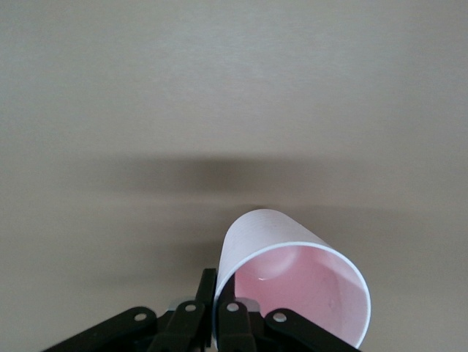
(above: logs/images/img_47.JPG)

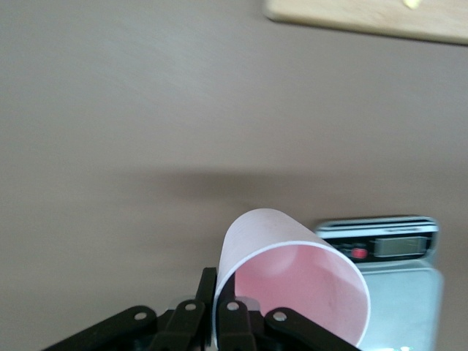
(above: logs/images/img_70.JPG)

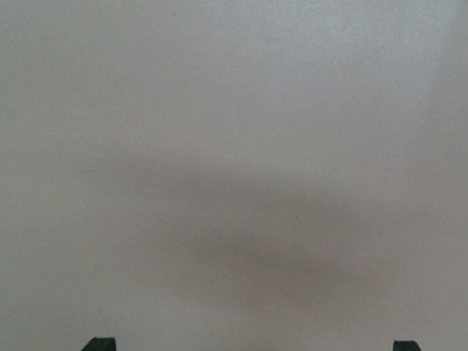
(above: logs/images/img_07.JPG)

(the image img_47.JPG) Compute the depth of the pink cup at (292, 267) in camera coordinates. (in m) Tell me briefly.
Depth: 0.210 metres.
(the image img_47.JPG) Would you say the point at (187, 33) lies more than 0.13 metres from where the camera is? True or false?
true
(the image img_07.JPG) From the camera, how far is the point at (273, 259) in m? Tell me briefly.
It's roughly 0.602 metres from the lens.
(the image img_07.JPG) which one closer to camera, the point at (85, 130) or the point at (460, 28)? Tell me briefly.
I'd say the point at (460, 28).
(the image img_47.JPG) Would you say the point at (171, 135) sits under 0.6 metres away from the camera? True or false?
true
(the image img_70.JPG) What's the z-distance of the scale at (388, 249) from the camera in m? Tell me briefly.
0.312 metres, roughly.
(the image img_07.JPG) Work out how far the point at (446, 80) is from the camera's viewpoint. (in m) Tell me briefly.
That's 0.528 metres.
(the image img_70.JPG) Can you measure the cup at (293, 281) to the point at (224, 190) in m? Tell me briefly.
The distance is about 0.126 metres.
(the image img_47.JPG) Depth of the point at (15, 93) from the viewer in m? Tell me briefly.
Around 0.216 metres.
